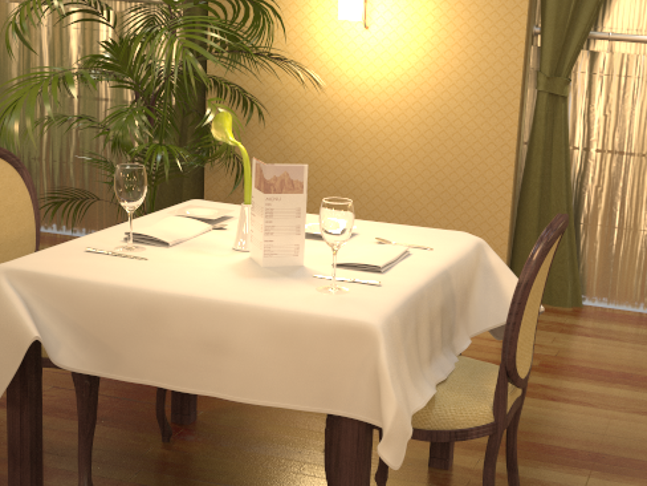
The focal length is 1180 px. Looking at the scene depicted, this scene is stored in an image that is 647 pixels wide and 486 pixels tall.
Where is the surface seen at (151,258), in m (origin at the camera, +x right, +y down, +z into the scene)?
(-0.45, 0.04, 3.18)

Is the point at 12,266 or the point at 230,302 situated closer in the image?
the point at 230,302

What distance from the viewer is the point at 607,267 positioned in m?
5.81

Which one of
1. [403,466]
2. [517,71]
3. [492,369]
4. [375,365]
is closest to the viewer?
[375,365]

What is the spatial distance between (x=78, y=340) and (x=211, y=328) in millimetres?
371

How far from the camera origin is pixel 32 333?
2872 mm

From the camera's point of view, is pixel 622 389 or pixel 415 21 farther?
pixel 415 21

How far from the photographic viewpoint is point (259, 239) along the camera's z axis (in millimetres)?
3163

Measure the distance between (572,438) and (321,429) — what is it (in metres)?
0.88

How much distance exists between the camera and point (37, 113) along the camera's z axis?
6.78 meters

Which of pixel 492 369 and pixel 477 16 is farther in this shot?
pixel 477 16

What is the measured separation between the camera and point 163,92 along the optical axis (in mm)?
6169

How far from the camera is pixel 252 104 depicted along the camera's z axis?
5.89m

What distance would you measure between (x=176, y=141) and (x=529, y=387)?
229 cm

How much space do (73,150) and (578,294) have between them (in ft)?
9.62

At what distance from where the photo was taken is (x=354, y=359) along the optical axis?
2.74m

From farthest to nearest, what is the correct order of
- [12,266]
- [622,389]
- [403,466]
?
1. [622,389]
2. [403,466]
3. [12,266]

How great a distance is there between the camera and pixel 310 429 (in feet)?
13.3

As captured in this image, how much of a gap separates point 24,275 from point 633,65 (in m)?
3.55

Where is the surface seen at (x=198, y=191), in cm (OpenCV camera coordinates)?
(-66, -27, 638)

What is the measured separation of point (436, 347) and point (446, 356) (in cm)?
9

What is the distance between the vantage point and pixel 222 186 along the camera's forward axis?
20.6 feet

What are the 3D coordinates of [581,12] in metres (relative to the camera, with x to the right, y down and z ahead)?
(1.21, -1.09, 5.49)
